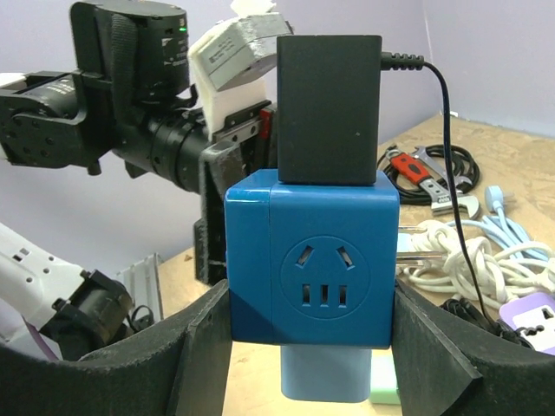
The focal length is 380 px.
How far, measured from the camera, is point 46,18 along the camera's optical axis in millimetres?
602

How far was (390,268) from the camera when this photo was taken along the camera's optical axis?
121mm

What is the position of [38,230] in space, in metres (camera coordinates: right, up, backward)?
(-0.419, -0.039, -0.706)

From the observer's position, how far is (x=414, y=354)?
10.2 centimetres

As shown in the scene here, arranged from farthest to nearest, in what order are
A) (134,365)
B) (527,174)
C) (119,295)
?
(527,174)
(119,295)
(134,365)

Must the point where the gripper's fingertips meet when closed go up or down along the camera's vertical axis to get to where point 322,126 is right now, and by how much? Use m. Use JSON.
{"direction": "up", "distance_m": 0.056}

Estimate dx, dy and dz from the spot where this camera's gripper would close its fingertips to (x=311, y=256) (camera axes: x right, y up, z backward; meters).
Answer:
(-0.003, 0.012, 0.024)

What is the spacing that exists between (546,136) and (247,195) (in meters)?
0.71

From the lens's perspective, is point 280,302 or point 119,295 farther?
point 119,295

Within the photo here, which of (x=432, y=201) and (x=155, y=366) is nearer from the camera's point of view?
(x=155, y=366)

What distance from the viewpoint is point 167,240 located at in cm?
79.0

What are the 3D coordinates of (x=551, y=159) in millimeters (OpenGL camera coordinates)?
(436, 79, -555)

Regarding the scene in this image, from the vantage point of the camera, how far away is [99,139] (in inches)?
11.64

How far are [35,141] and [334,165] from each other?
260 mm

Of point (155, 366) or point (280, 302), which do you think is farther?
point (280, 302)

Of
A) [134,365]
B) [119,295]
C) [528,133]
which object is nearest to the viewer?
[134,365]

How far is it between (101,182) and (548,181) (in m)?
0.74

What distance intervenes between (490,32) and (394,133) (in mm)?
280

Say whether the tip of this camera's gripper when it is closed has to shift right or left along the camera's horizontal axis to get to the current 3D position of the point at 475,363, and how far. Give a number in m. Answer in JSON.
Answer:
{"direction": "right", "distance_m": 0.021}

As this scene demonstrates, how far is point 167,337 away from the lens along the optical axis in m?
0.08

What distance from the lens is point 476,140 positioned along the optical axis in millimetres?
686

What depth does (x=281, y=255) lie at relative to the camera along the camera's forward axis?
125 millimetres

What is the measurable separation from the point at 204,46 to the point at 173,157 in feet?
0.29

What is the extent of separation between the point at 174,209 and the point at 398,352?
0.69 m

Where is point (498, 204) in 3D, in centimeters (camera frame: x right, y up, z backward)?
(30.1, 0.4, -48.3)

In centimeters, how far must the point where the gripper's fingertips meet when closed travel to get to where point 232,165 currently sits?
9.1

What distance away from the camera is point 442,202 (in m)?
0.55
